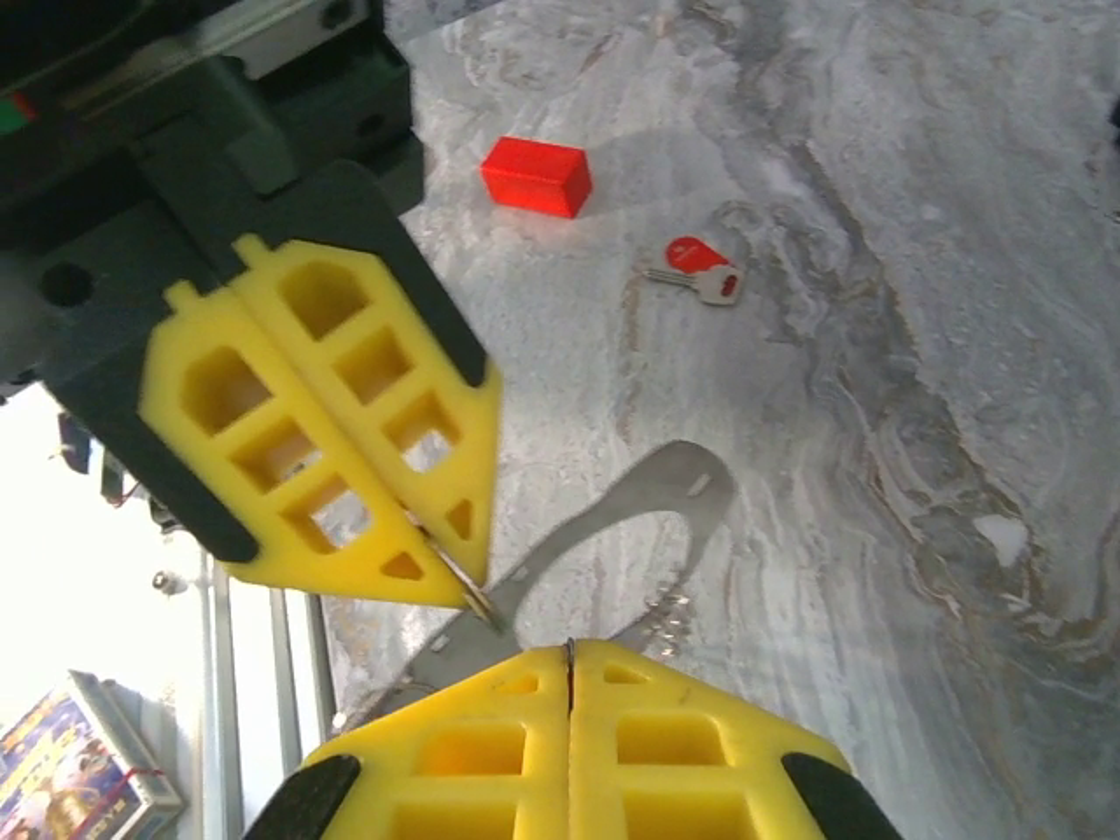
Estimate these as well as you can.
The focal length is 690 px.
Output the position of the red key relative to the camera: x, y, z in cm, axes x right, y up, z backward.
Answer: (7.5, 8.4, -37.2)
